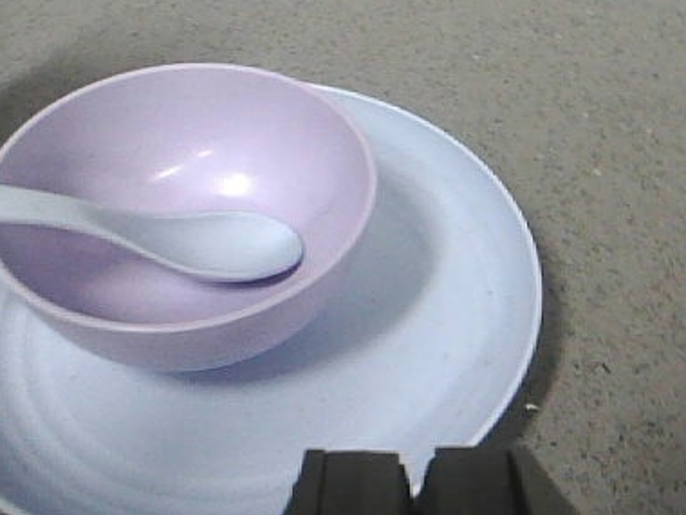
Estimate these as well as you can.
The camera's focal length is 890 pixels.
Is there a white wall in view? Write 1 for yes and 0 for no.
0

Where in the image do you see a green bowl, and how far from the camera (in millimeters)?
Not in the image.

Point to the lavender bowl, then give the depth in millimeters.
x=179, y=159, 372 millimeters

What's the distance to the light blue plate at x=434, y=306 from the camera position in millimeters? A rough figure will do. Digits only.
345

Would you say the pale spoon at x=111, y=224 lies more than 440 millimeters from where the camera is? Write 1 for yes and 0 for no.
0

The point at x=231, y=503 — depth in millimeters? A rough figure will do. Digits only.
286

